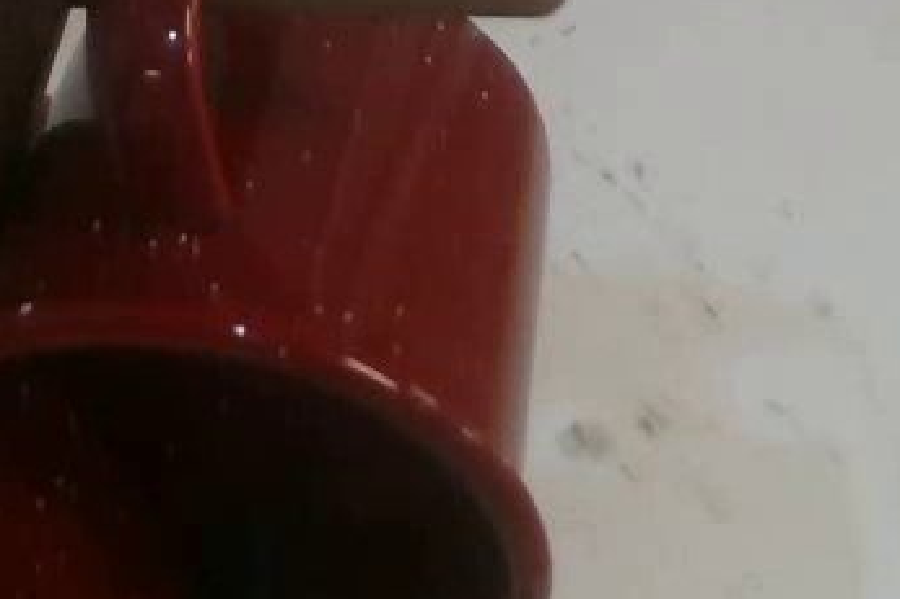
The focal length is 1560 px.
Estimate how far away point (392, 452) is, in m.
0.25
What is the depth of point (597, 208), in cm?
40.3
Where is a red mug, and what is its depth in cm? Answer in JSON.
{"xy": [260, 276], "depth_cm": 19.5}
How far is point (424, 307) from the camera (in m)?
0.20
